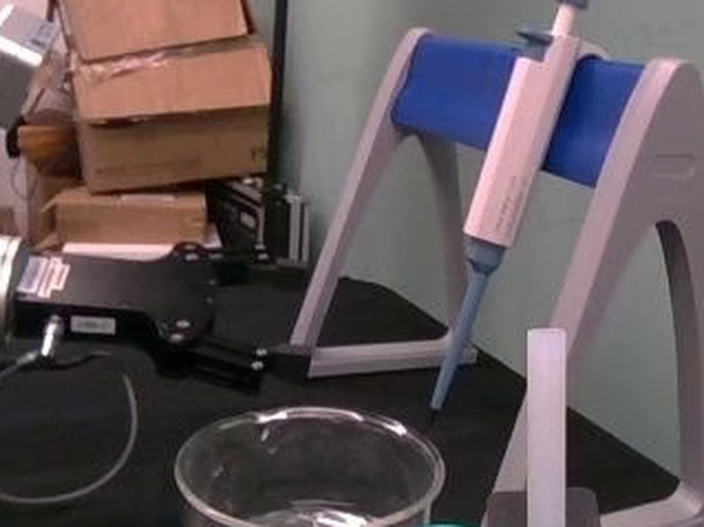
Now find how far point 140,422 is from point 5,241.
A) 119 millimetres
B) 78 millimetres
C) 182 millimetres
C
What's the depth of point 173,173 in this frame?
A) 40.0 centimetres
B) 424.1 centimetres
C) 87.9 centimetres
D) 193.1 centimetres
D
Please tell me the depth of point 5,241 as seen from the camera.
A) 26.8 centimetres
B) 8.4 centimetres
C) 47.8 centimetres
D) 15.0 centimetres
C
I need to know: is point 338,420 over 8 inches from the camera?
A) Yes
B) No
A
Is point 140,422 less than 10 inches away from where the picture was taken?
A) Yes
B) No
B
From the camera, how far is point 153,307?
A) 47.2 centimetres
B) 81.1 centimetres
A
